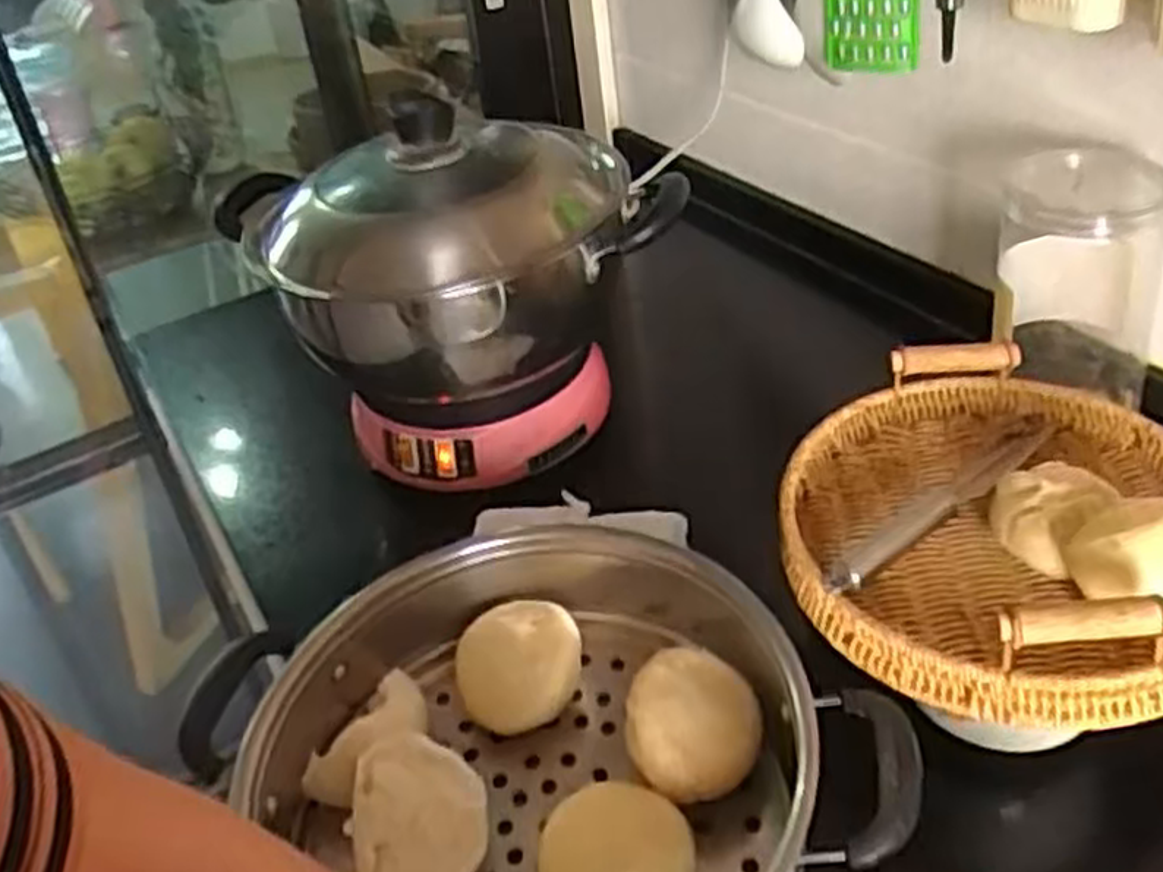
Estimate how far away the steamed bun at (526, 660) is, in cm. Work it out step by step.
Edges: (517, 599), (517, 736)
True size ≈ 7.8 cm
Size in the image = 736 − 599 = 137 px
Focal length ≈ 1040 px
Depth = focal length × true size ÷ size in the image = 1040 × 7.8 ÷ 137 = 59.2 cm
